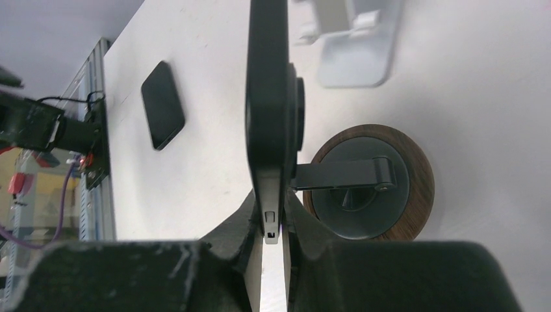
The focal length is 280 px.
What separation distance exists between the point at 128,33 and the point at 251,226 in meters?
0.670

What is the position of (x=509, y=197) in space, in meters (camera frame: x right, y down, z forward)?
(0.144, 0.024, 0.171)

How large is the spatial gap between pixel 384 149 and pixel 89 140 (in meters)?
0.540

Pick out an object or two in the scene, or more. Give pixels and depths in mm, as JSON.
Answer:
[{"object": "wood-based phone stand", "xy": [419, 166], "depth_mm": 180}]

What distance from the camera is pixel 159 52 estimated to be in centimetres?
49.3

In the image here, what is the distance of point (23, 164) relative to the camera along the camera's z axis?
2.804 ft

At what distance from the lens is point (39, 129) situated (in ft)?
1.486

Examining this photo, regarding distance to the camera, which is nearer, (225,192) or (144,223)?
(225,192)

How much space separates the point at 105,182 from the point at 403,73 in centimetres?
50.6

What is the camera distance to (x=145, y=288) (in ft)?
0.101

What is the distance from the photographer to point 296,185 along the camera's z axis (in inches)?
6.67

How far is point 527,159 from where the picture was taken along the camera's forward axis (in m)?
0.171

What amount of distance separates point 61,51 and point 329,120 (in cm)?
76.7

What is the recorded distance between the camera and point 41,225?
746mm

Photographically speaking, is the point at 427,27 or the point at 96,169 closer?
the point at 427,27

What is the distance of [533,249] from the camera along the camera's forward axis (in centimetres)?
16.0

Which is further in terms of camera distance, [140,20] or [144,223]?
[140,20]

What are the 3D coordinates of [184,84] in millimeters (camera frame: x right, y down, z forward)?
(-137, -110, 418)
